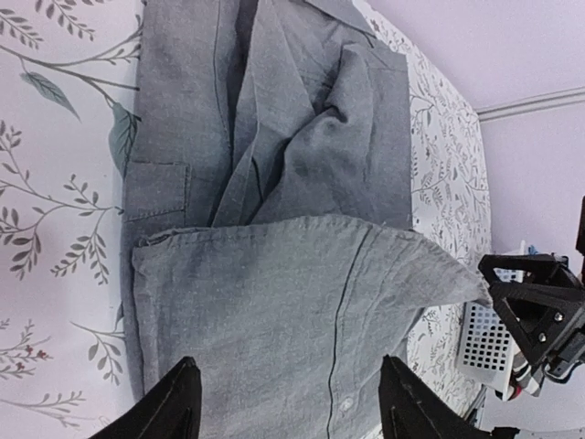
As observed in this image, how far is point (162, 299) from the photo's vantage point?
0.430 ft

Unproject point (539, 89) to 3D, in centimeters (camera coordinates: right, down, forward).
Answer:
(59.4, -29.9, 53.3)

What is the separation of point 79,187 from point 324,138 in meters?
0.151

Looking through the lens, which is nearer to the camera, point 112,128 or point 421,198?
point 112,128

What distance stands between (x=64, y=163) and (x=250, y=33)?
0.431 feet

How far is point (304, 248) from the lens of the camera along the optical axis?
166 millimetres

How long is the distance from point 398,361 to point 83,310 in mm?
136

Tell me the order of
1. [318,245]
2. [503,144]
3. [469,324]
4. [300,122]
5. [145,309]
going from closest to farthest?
1. [145,309]
2. [318,245]
3. [300,122]
4. [469,324]
5. [503,144]

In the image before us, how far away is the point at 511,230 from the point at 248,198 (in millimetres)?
744

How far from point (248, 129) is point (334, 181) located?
0.078 metres

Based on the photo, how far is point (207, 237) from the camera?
14.0cm

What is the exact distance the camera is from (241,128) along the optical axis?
0.170 m

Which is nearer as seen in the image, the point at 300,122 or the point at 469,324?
the point at 300,122

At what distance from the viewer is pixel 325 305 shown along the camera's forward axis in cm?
18.7

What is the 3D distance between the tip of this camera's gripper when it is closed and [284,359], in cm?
8.1

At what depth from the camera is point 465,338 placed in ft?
1.428

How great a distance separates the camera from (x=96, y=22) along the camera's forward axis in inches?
5.02

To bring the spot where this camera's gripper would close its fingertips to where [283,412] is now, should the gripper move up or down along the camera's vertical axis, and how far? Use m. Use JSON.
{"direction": "down", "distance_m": 0.070}

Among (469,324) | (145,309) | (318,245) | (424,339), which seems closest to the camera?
(145,309)

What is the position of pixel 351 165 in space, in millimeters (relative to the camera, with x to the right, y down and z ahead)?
(48, -39, 238)

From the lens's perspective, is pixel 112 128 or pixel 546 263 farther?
pixel 546 263

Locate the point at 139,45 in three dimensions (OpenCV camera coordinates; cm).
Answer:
(-8.6, -9.7, 14.6)

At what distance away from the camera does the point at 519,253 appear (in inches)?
15.55

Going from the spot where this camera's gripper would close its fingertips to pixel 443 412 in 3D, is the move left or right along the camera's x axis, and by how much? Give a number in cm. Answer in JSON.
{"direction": "right", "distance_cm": 3.6}

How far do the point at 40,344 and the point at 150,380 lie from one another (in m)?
0.057

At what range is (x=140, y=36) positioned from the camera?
146 millimetres

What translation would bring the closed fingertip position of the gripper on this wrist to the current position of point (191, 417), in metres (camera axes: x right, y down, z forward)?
(-0.031, 0.012, -0.013)
